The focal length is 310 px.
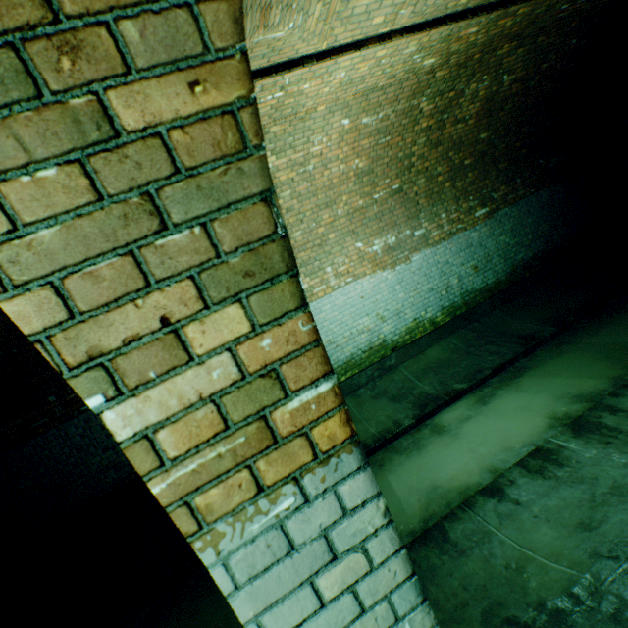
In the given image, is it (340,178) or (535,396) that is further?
(340,178)

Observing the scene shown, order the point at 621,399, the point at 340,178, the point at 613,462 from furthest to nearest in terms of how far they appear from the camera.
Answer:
the point at 340,178 > the point at 621,399 > the point at 613,462

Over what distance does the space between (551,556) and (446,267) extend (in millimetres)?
5391

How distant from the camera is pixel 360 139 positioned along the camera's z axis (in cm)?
516

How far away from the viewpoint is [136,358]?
2.23 ft

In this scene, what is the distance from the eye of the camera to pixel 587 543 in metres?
2.14

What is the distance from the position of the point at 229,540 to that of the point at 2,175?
0.90 m

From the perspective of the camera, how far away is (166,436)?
0.71 meters

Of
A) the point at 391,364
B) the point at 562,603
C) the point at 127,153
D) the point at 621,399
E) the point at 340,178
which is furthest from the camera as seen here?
the point at 391,364

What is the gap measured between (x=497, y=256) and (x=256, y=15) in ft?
22.8

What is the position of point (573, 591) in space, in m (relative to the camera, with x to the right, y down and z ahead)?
(1.53, 1.64, 1.86)

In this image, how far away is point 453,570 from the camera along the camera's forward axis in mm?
2551

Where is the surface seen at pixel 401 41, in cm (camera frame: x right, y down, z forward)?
(98, -304, 350)

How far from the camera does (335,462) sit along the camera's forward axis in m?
0.83

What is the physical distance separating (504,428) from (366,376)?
8.42 feet

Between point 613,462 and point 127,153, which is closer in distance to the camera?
point 127,153

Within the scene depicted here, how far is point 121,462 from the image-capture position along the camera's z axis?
518 cm

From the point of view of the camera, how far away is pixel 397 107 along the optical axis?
5016mm

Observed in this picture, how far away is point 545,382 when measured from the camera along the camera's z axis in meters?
4.55

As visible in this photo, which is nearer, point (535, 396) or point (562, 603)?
point (562, 603)

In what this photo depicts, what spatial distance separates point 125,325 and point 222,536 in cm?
55

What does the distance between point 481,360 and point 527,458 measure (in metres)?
2.59

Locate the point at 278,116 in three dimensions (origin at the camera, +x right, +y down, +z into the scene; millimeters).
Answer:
(-438, -2415, 3836)
